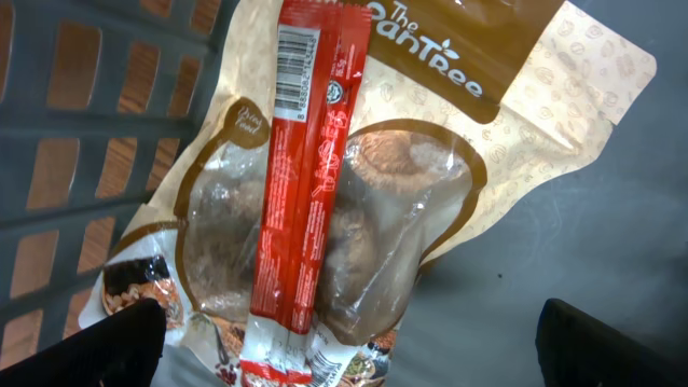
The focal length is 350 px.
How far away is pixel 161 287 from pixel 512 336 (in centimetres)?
16.8

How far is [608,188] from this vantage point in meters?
0.142

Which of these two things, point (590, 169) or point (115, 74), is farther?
point (590, 169)

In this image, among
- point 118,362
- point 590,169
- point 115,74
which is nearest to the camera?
point 118,362

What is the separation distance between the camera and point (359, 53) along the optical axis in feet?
0.393

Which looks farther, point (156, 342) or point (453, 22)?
point (453, 22)

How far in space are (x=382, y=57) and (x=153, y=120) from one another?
92 mm

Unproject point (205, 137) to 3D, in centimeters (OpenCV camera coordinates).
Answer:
(-6.3, -2.6, 16.0)

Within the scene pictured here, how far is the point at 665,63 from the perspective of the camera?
12.9 cm

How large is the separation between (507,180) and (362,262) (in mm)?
65

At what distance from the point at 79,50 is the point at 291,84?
0.063 metres

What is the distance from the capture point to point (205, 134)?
0.523 ft

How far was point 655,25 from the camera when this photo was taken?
12.8 centimetres

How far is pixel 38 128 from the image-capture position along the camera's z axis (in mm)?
103

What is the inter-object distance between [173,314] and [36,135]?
10.1cm

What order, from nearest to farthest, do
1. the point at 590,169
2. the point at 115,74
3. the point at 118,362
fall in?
the point at 118,362 < the point at 115,74 < the point at 590,169

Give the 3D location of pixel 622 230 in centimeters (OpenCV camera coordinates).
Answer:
(11.6, 1.5, 14.4)

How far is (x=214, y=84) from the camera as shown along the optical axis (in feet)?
0.516

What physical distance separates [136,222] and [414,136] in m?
0.128

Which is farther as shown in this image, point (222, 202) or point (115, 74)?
point (222, 202)

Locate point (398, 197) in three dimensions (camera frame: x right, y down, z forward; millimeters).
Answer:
(21, 2, 138)

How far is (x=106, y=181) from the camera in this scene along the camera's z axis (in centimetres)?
13.4

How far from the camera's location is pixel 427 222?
0.141 m
